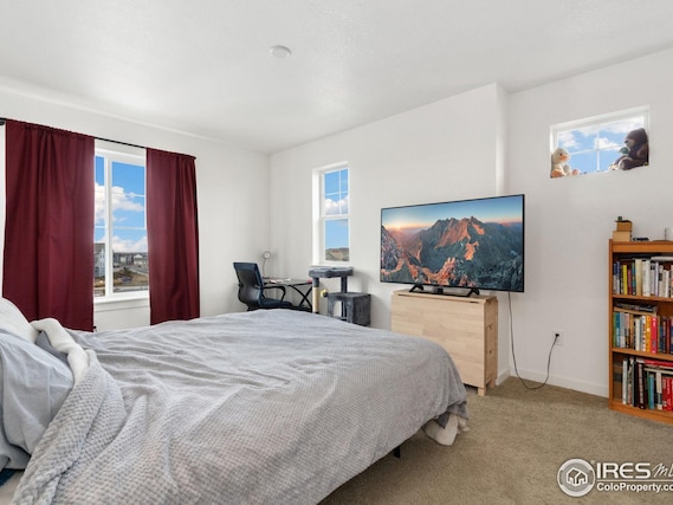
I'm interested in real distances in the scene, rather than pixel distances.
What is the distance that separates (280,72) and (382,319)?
2.65 metres

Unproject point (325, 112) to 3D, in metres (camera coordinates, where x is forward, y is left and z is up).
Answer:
(3.67, 0.12, 1.45)

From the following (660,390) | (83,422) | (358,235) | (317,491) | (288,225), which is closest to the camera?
(83,422)

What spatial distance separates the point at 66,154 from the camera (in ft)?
10.8

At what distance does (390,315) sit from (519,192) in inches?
66.0

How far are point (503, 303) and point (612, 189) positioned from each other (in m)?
1.21

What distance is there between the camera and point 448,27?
229 cm

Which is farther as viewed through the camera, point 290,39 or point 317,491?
point 290,39

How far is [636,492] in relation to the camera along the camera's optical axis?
1.75 metres

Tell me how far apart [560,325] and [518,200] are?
114cm

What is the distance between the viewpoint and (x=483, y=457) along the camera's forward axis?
1.99m

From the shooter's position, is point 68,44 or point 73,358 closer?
point 73,358

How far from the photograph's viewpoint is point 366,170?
160 inches

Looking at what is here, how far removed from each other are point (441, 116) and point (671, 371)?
2609 mm

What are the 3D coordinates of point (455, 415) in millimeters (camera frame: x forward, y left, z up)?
(2109, -702, -963)

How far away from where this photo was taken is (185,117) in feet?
12.2

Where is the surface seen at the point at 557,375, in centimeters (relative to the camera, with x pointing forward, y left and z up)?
(306, -187, -104)

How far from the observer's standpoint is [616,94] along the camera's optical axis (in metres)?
2.79

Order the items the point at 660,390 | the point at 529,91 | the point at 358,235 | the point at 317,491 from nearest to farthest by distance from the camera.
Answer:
the point at 317,491, the point at 660,390, the point at 529,91, the point at 358,235

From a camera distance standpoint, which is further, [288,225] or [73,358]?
[288,225]

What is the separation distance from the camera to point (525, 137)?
10.5 ft

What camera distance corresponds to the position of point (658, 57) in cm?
264

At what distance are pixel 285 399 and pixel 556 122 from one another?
315 cm
